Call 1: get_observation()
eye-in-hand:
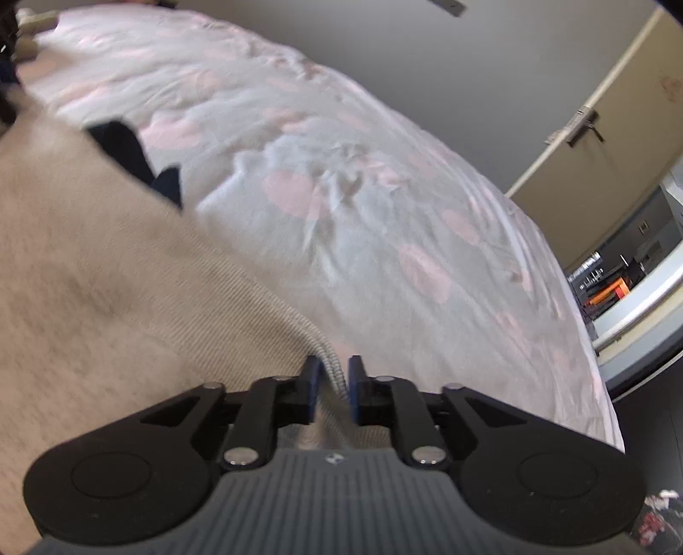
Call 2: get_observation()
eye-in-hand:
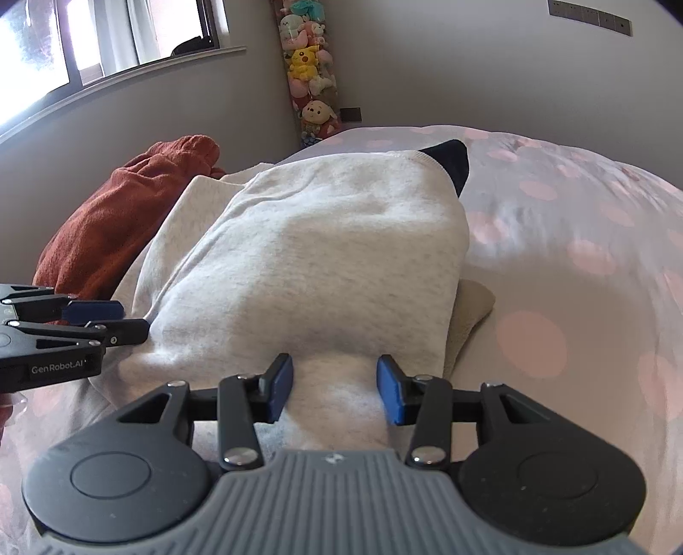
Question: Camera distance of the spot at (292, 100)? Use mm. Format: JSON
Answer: {"answer_mm": 1616}

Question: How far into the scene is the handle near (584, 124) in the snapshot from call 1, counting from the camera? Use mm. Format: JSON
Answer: {"answer_mm": 1055}

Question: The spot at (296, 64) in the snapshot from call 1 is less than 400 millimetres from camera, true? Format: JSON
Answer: {"answer": false}

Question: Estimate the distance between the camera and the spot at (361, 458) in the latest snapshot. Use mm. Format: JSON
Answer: {"answer_mm": 57}

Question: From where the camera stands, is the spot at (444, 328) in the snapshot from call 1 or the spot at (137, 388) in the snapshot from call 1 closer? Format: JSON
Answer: {"answer": "spot at (137, 388) in the snapshot from call 1"}

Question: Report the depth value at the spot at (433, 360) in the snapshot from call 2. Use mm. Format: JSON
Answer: {"answer_mm": 145}

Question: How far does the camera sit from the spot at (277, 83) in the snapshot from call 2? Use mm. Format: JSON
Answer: {"answer_mm": 1515}

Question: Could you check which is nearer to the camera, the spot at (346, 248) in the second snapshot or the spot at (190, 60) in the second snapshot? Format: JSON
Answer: {"answer": "spot at (346, 248) in the second snapshot"}

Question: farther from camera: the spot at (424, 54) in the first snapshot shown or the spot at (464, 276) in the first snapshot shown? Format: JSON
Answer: {"answer": "spot at (424, 54) in the first snapshot shown"}

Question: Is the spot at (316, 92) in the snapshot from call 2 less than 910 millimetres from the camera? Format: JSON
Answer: {"answer": false}

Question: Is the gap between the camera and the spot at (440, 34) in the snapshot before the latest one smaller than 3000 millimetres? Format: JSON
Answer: {"answer": true}

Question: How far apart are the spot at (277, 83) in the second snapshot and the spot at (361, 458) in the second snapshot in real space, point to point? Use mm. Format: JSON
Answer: {"answer_mm": 1907}

